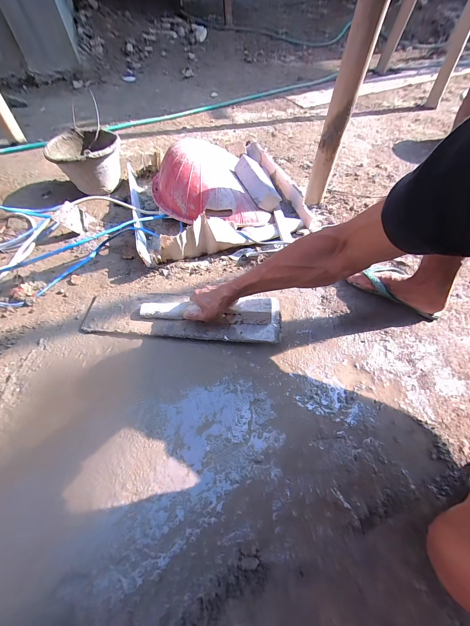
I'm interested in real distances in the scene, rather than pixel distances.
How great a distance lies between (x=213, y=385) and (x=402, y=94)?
207.5 cm

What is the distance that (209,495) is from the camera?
1.370 ft

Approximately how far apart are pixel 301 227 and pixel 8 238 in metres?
0.97

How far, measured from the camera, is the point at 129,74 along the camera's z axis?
1893 millimetres

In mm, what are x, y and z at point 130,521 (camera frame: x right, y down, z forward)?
(-170, 338, 400)

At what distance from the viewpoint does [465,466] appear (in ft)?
1.44

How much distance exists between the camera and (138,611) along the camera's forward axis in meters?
0.35

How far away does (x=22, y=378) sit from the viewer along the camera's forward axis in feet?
1.78

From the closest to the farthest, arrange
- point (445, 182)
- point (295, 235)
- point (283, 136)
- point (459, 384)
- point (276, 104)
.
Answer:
point (445, 182) < point (459, 384) < point (295, 235) < point (283, 136) < point (276, 104)

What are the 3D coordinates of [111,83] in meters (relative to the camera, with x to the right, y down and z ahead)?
(-0.899, -1.671, 1.789)

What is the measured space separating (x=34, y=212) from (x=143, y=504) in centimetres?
100.3

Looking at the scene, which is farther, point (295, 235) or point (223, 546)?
point (295, 235)

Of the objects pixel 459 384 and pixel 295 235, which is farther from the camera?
pixel 295 235

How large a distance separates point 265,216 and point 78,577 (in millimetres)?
909

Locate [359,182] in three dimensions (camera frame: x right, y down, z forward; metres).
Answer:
(0.500, -0.524, 0.986)

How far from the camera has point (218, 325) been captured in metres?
0.59

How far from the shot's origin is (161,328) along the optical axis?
0.59m

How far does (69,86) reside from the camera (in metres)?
1.79

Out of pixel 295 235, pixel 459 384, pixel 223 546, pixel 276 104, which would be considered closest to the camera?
pixel 223 546

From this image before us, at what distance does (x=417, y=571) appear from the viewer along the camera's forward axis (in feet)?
1.21

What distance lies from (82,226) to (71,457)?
2.269ft

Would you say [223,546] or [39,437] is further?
[39,437]

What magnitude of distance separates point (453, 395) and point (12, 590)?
0.83m
